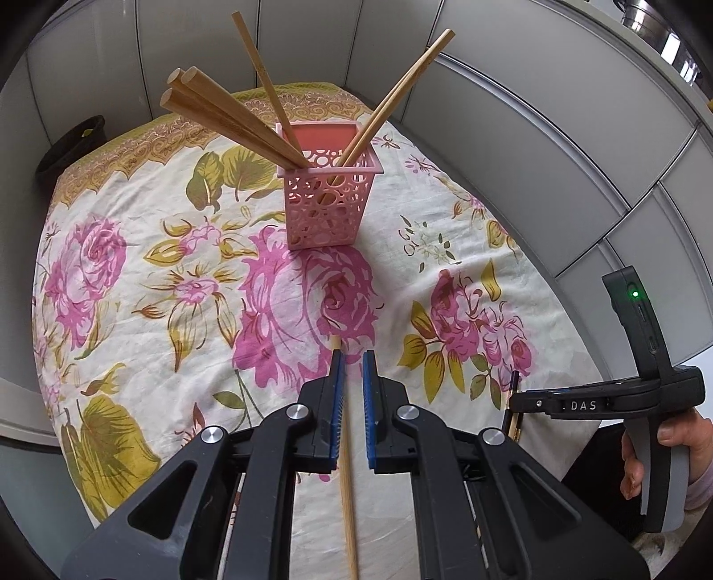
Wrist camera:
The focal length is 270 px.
**Question:** At which pixel can you see a single wooden chopstick, and how far away, in cm? It may not be in the frame, in which case answer not visible.
**Answer:** (346, 490), 17 cm

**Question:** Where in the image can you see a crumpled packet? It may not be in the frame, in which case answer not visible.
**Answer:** not visible

**Question:** Estimate the camera's range to the floral tablecloth seen at (147, 286). A rough figure will do. It may not be in the frame, in which case answer not visible.
**Answer:** 21 cm

**Question:** Of the two, point (347, 259) and point (346, 418), which one is farther back?
**Answer:** Point (347, 259)

